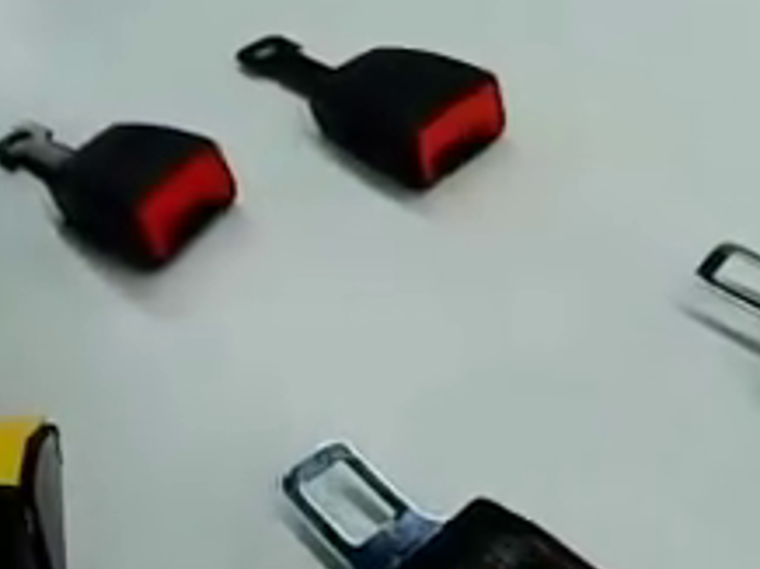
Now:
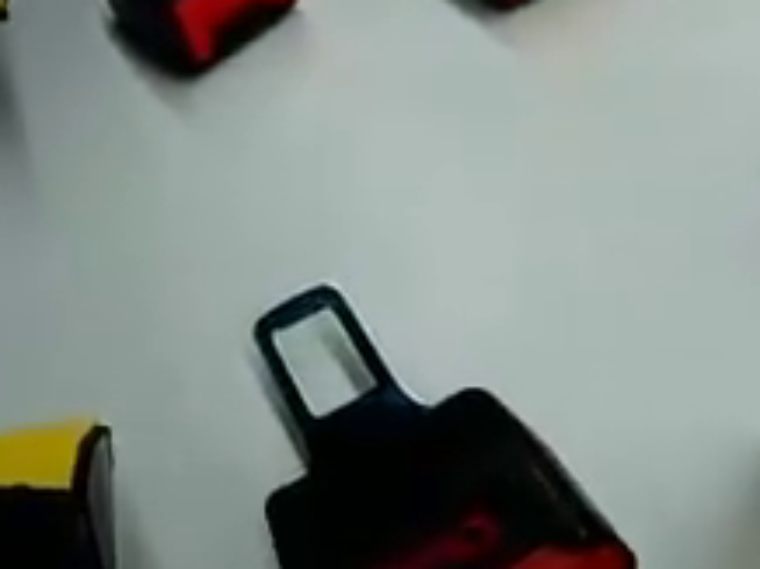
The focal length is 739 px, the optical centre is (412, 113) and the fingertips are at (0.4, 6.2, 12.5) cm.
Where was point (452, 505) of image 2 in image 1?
out of view
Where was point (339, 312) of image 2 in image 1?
[351, 462]
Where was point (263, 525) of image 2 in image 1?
out of view
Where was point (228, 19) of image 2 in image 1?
[179, 218]
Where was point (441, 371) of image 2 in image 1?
[440, 495]
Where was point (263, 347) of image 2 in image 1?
[293, 499]
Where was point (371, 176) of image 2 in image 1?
[338, 347]
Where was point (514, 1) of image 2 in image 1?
[429, 181]
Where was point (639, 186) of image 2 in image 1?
[561, 325]
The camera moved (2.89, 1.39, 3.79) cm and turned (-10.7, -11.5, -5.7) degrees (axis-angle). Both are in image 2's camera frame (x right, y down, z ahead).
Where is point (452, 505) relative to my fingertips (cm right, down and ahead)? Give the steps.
Same point in image 1: out of view, so can't triangulate
Depth ≈ 10.4 cm
Right of the camera ≈ 0.6 cm
Down from the camera ≈ 6.1 cm
From the fingertips = (right, down, depth) - fingertips = (0.6, 6.1, 10.4) - (0.4, 6.2, 12.5) = (0.2, -0.1, -2.1) cm
Would the fingertips close on that exact spot? yes
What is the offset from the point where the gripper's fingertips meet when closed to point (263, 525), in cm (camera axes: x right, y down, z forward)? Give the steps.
Same point in image 1: out of view, so can't triangulate
Depth ≈ 13.2 cm
Right of the camera ≈ -3.1 cm
Down from the camera ≈ 8.4 cm
From the fingertips = (right, down, depth) - fingertips = (-3.1, 8.4, 13.2) - (0.4, 6.2, 12.5) = (-3.5, 2.2, 0.7) cm
Would the fingertips close on that exact spot? no
